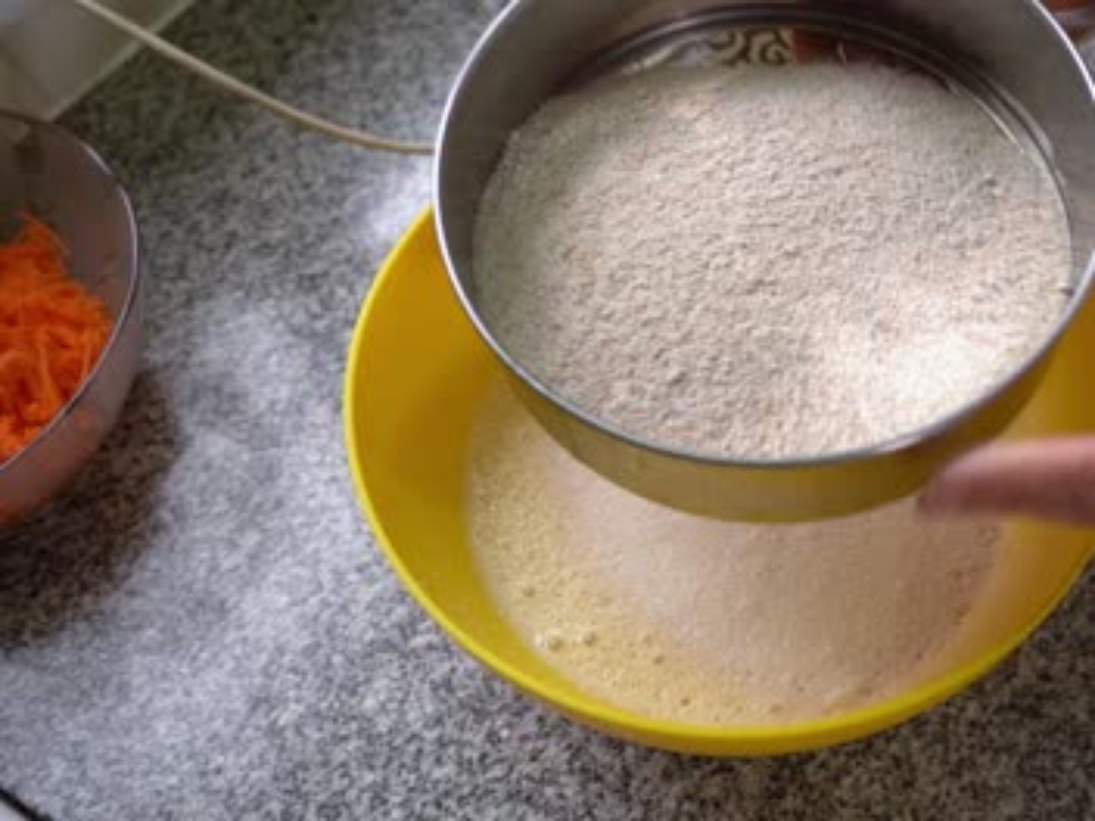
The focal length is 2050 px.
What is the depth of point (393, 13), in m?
0.904
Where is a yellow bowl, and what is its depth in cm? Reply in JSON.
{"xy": [433, 545], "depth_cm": 68.1}
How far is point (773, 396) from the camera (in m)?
0.594
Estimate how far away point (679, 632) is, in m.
0.680
